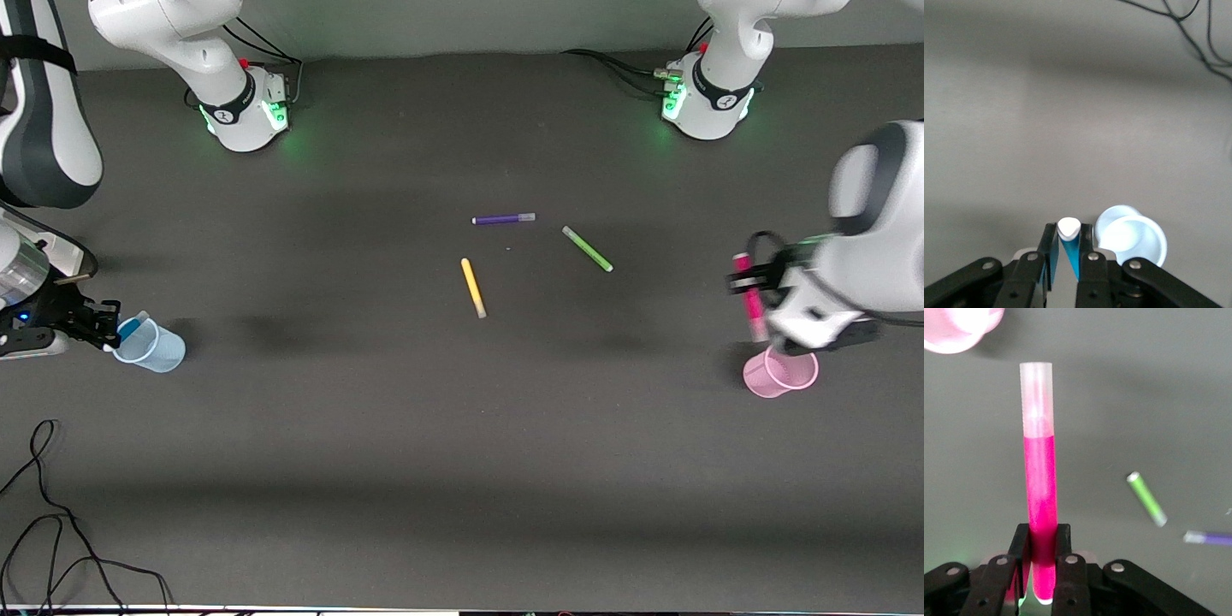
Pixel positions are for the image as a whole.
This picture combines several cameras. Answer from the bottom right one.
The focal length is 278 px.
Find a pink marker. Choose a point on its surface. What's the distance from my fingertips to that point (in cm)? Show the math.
Where the fingertips would meet: pixel (1044, 552), depth ~ 16.4 cm
Pink marker: pixel (1041, 487), depth ~ 13.4 cm
Forward = object depth - fingertip depth = 13.4 - 16.4 = -3.0 cm
Right of the fingertips ~ 0.0 cm
Down from the fingertips ~ -4.3 cm
Total distance = sqrt(forward**2 + right**2 + down**2) = sqrt((-3.0)**2 + 0.0**2 + (-4.3)**2) = 5.2 cm
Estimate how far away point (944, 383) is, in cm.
40.3
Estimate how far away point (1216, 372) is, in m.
0.386
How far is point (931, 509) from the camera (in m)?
0.531
